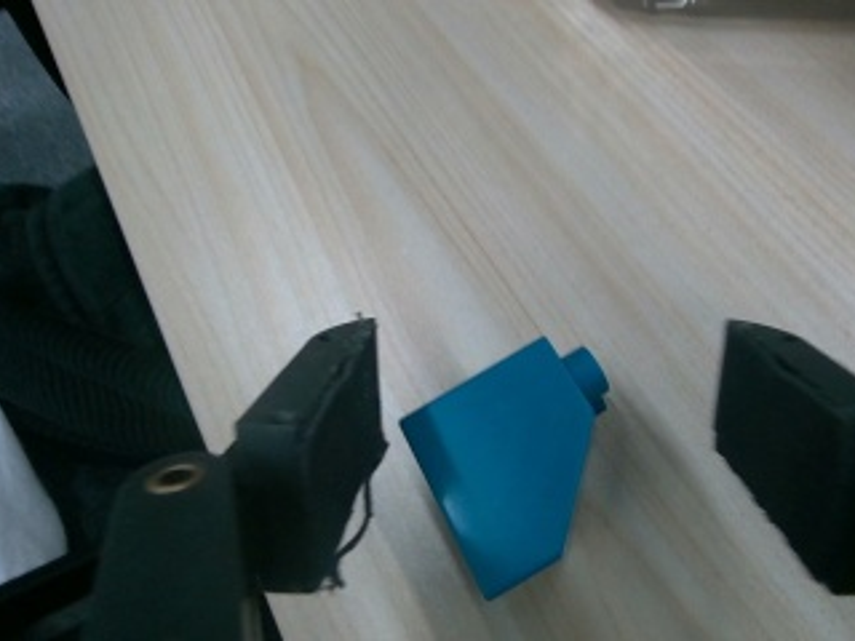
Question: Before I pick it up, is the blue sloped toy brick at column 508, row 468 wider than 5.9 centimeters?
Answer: No.

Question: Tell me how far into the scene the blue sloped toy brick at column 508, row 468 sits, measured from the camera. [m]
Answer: Around 0.092 meters.

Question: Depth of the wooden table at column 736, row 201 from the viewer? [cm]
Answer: Around 13.8 centimeters.

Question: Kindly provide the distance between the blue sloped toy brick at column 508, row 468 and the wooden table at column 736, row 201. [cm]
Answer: Around 8.8 centimeters.

